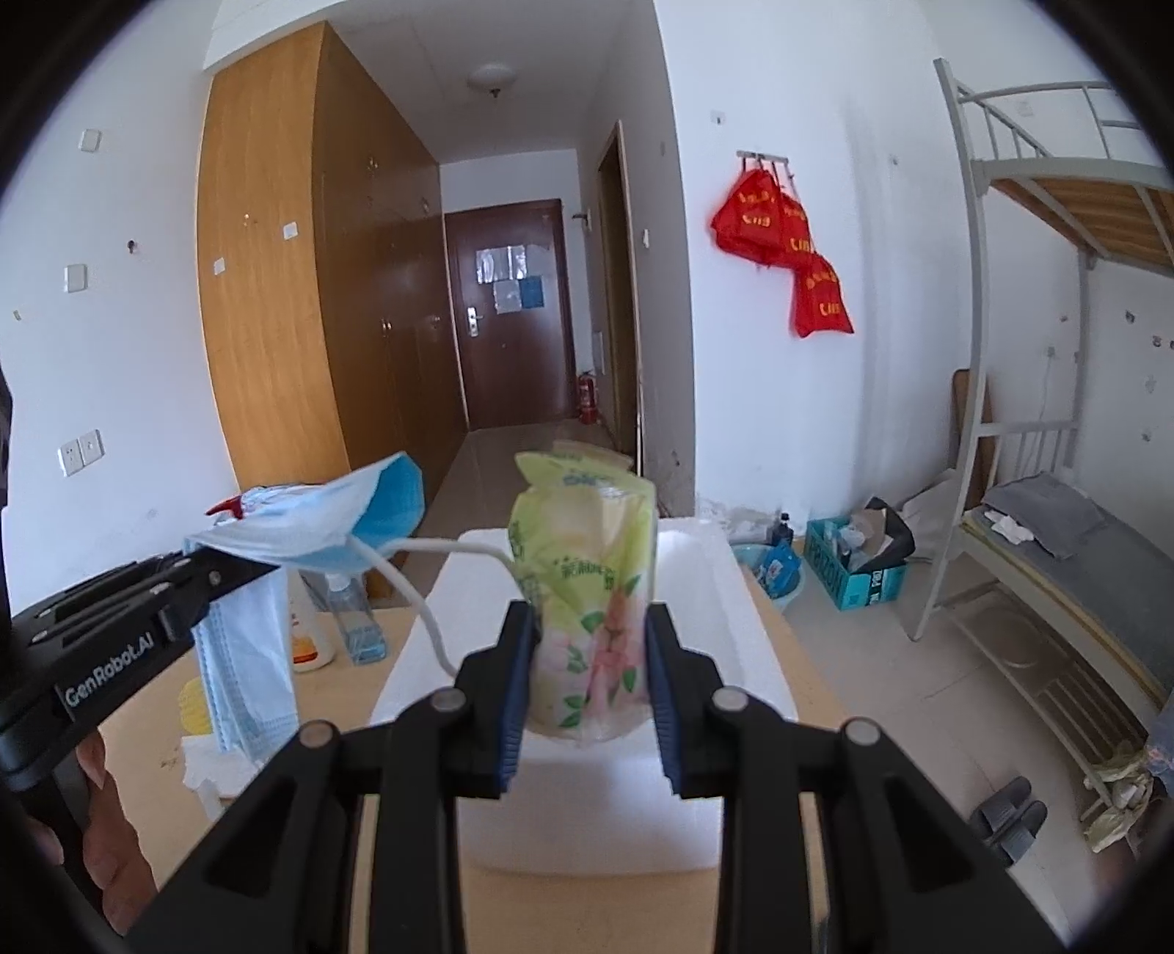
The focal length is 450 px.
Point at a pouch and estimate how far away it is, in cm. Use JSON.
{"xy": [587, 587], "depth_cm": 11.7}
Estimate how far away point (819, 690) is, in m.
0.33
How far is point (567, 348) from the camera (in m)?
3.79
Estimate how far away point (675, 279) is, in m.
1.42
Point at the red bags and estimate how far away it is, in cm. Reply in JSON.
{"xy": [788, 242], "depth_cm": 114.0}
